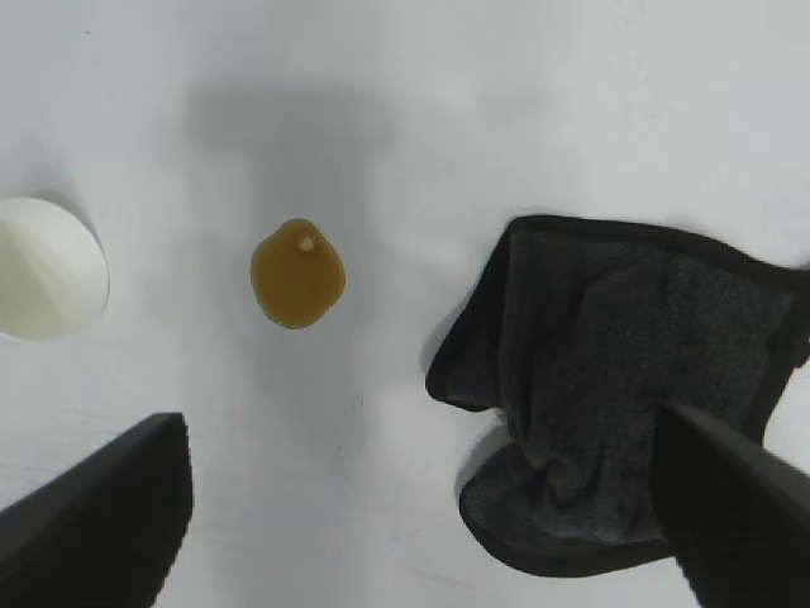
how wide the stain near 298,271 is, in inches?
The physical width of the stain near 298,271 comes out to 1.6 in.
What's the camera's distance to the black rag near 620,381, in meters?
The distance from the camera to the black rag near 620,381 is 0.215 m.
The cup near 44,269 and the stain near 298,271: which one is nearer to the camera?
Of the cup near 44,269 and the stain near 298,271, the one in front from the camera's view is the stain.
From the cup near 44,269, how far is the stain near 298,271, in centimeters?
The estimated distance from the stain near 298,271 to the cup near 44,269 is 13.8 cm.
